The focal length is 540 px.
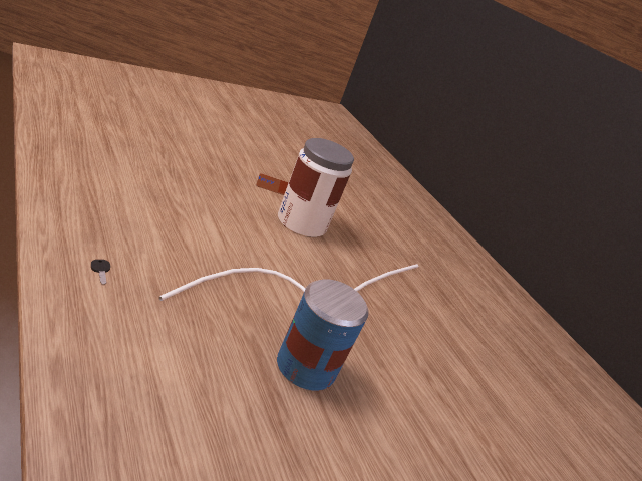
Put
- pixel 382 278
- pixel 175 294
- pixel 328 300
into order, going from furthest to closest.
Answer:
pixel 382 278 > pixel 175 294 > pixel 328 300

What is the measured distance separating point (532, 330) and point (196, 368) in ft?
1.863

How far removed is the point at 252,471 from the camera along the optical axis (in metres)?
0.506

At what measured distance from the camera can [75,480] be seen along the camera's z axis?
1.460 feet

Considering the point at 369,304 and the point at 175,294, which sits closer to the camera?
the point at 175,294

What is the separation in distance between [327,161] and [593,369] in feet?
1.738

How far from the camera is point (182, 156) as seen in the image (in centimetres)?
96.0

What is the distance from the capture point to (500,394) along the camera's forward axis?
0.723 meters

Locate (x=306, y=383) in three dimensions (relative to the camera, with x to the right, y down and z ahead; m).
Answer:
(-0.016, 0.159, 0.601)

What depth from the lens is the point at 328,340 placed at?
1.860ft

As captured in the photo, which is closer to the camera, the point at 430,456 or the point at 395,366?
the point at 430,456

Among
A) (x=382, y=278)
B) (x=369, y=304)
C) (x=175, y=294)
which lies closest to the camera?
(x=175, y=294)

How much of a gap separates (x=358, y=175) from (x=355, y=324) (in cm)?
64.0

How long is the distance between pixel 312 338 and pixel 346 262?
0.995 feet

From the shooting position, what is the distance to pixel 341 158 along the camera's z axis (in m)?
0.826

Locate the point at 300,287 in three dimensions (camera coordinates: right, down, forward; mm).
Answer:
(-29, 65, 758)

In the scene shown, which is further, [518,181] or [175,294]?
[518,181]

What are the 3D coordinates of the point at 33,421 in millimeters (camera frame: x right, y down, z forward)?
(-251, 158, 474)

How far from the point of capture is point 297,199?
33.32 inches

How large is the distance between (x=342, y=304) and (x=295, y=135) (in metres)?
0.718

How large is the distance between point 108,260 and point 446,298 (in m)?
0.515

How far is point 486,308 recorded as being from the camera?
0.893 metres

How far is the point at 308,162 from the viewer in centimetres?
81.8
